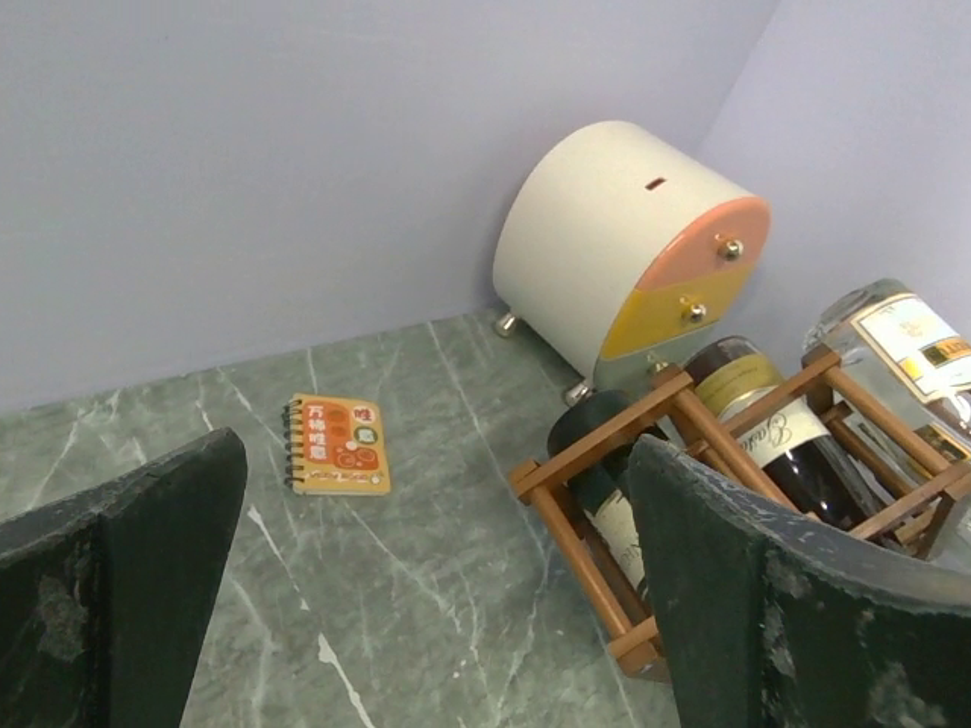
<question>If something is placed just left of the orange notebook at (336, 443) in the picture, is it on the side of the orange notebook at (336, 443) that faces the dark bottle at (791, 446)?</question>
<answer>No.</answer>
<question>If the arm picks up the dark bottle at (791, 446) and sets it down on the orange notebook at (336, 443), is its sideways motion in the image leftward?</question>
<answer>Yes.</answer>
